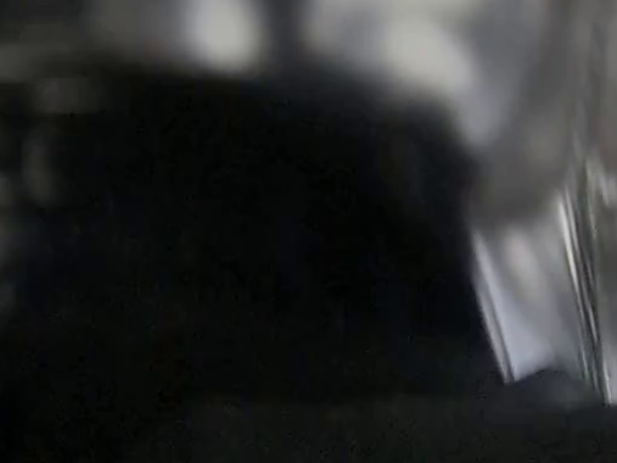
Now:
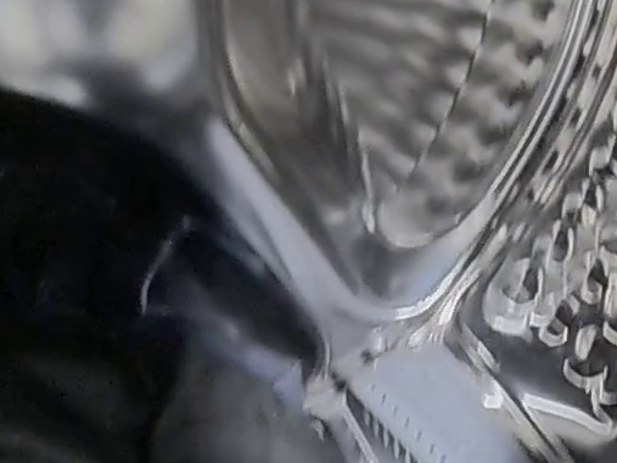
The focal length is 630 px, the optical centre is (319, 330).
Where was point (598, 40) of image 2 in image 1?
out of view
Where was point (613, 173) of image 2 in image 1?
out of view
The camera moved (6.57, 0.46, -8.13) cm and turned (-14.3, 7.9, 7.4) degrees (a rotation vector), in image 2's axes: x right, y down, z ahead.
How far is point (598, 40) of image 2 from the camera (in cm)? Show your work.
In image 1: out of view, so can't triangulate
Depth by eye ≈ 28.7 cm
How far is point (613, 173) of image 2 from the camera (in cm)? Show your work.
In image 1: out of view, so can't triangulate
Depth by eye ≈ 29.9 cm
